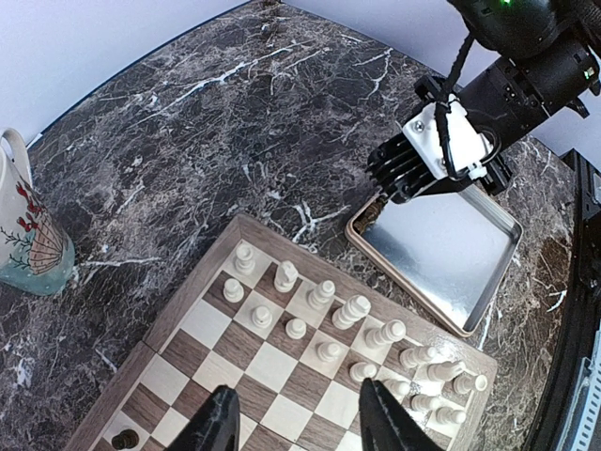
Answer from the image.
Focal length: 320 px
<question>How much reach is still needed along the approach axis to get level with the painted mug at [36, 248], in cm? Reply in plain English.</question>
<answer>Along where the gripper points, the separation between its tips and the painted mug at [36, 248] is 11.6 cm.</answer>
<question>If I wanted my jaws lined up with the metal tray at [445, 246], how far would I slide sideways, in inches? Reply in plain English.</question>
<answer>In the left-right direction, the metal tray at [445, 246] is displaced from the claw by 6.4 in to the right.</answer>
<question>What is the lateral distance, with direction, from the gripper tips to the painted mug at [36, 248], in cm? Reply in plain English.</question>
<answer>The TCP must translate sideways to align with the painted mug at [36, 248], by 21.2 cm to the left.</answer>
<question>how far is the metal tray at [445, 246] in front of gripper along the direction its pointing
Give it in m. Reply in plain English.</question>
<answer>Depth-wise, along the approach, the metal tray at [445, 246] lies in front of the fingers by 0.225 m.</answer>
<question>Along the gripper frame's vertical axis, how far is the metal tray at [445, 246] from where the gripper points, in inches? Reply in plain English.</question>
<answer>The gripper's vertical error to the metal tray at [445, 246], expressed in its own frame, is 2.5 in down.</answer>
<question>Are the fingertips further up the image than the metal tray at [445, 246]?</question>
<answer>No.</answer>
